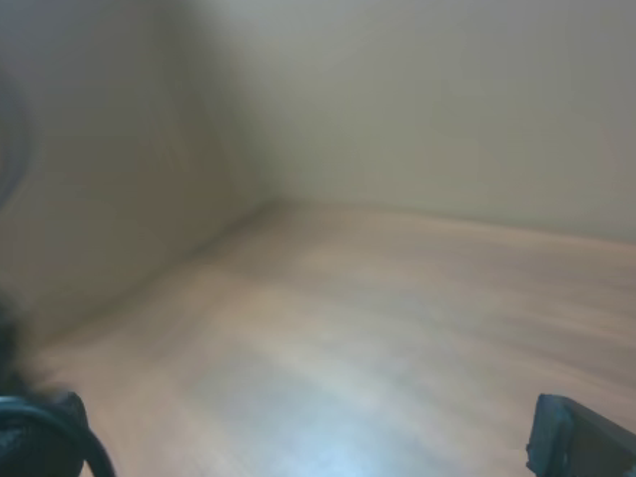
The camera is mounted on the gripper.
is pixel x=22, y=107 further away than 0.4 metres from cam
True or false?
true
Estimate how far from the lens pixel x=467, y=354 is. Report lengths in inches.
20.8 inches
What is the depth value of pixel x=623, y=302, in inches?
20.4 inches
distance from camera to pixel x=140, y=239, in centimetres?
98.3 centimetres
